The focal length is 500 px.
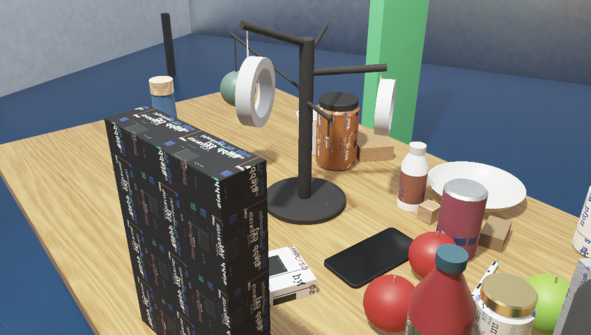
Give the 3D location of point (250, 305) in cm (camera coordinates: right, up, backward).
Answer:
(-4.6, -14.2, -51.1)

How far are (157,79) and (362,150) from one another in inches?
21.73

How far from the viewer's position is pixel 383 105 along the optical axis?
0.814 meters

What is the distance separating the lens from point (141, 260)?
0.606 meters

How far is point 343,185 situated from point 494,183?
0.986 ft

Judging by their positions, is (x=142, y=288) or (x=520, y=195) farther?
(x=520, y=195)

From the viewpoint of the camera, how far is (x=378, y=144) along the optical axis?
109.8 cm

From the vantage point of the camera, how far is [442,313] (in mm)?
482

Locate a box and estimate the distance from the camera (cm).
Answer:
(192, 225), 48.0 cm

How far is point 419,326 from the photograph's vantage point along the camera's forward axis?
1.637ft

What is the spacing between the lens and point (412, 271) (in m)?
0.773

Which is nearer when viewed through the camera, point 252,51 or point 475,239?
point 475,239

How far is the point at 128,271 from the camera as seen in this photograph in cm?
76.8

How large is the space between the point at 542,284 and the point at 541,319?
0.147ft

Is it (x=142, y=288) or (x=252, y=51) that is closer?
(x=142, y=288)

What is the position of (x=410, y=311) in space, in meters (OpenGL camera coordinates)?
(0.119, -0.148, -0.511)

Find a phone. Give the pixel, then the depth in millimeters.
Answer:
(370, 257), 789 millimeters

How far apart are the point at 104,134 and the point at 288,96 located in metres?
0.527

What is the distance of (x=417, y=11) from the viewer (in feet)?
6.507
